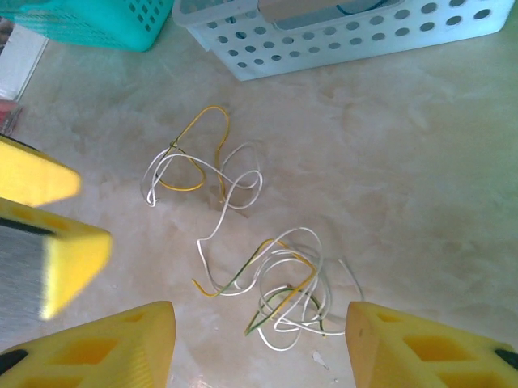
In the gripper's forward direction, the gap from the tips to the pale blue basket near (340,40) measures 18cm.
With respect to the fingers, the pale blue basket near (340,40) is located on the right.
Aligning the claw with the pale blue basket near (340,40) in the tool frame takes 6cm right and 7cm up.
